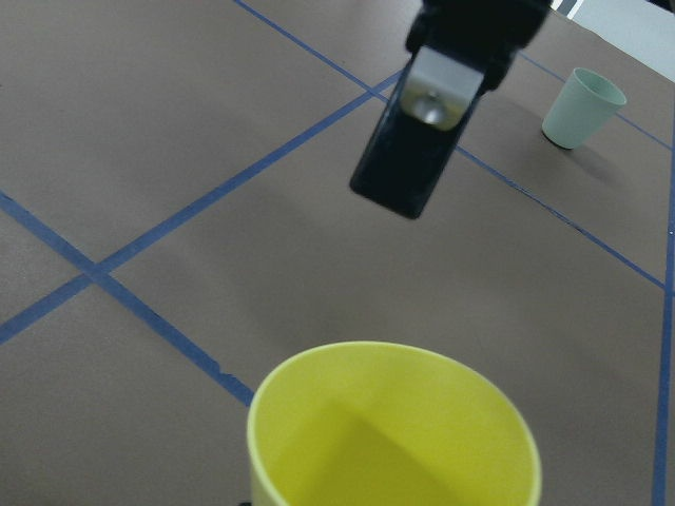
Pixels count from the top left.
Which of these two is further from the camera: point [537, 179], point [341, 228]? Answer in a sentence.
As for point [537, 179] and point [341, 228], the farther away is point [537, 179].
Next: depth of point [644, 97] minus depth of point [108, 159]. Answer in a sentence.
The depth of point [644, 97] exceeds that of point [108, 159] by 56.0 cm.
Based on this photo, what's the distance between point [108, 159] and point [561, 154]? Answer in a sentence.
The segment joining point [108, 159] and point [561, 154] has a length of 55.5 cm.
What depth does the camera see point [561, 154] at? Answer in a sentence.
Seen from the camera, point [561, 154] lies at a depth of 65.4 cm.
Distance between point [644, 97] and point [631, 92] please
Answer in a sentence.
Measured point to point, point [644, 97] and point [631, 92] are 3.3 cm apart.
